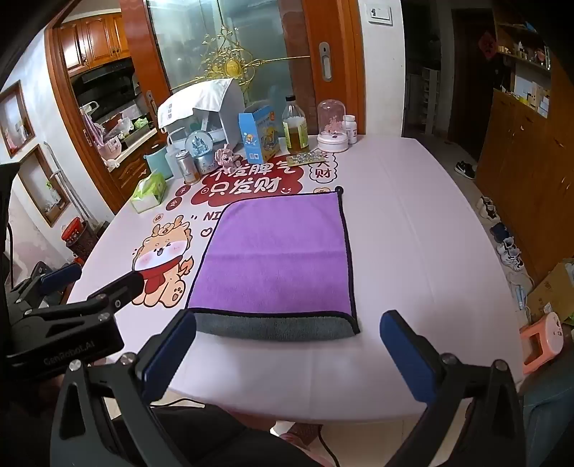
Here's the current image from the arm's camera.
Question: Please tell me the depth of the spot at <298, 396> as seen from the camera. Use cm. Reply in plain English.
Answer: 24.8 cm.

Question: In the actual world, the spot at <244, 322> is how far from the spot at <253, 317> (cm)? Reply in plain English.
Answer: ~1.6 cm

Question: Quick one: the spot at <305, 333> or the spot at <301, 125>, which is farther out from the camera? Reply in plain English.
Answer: I think the spot at <301, 125>.

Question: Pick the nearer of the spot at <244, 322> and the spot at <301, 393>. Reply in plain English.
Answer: The spot at <301, 393> is nearer.

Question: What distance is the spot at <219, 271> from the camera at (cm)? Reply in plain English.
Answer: 40.1 cm from the camera.

